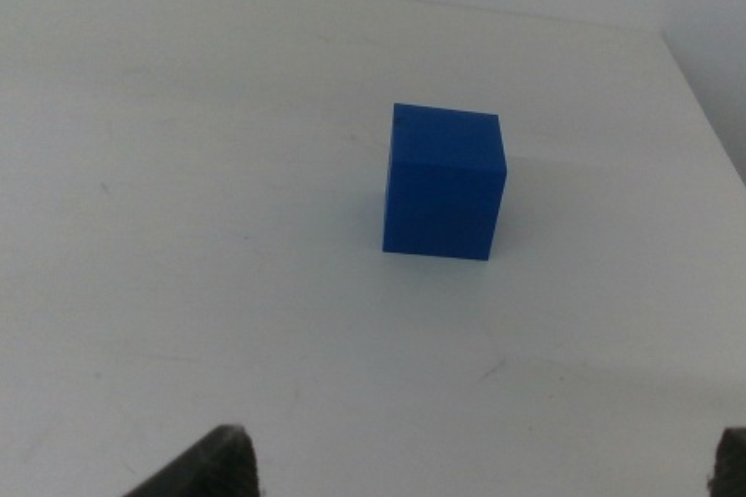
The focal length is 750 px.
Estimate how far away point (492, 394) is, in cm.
29.1
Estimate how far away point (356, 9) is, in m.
0.56
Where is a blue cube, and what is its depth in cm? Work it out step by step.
Location: (441, 183)
Edges: (439, 257), (452, 111)
Size in the image = √((452 - 439)² + (257 - 111)²) = 147 px
Actual size ≈ 6.9 cm
Depth = focal length × actual size / size in the image = 750 × 6.9 / 147 = 35.2 cm
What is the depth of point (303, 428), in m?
0.26
